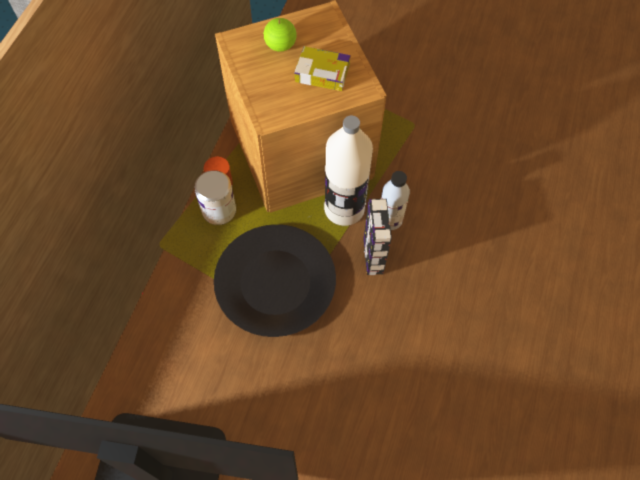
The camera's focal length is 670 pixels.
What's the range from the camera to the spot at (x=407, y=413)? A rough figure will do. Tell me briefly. Looking through the camera, the spot at (x=407, y=413) is about 128 cm away.
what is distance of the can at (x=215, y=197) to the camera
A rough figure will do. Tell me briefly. The camera is separated from the can at (x=215, y=197) by 136 cm.
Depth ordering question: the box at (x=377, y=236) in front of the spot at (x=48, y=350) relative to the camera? yep
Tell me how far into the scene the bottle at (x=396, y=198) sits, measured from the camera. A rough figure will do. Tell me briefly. The distance between the lens and the bottle at (x=396, y=198) is 134 cm.
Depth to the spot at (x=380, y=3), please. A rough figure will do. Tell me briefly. The distance between the lens and the spot at (x=380, y=3) is 176 cm.
